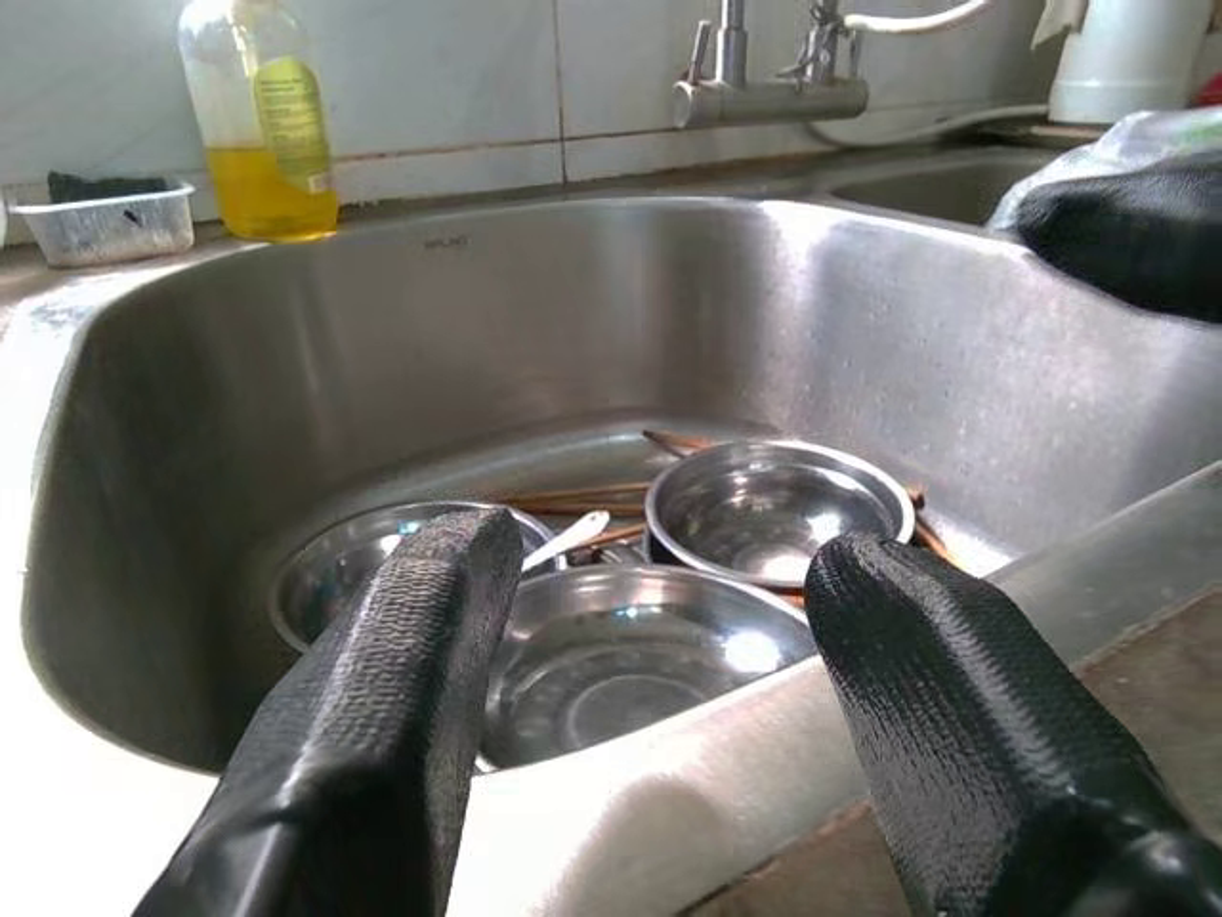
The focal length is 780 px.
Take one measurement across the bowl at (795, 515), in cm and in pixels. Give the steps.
Real size ≈ 15.6 cm
Opposite edges: (646, 515), (913, 515)
Size in the image = 913 - 646 = 267 px
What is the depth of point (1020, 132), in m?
0.729
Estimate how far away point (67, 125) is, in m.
0.447
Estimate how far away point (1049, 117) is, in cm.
73.9
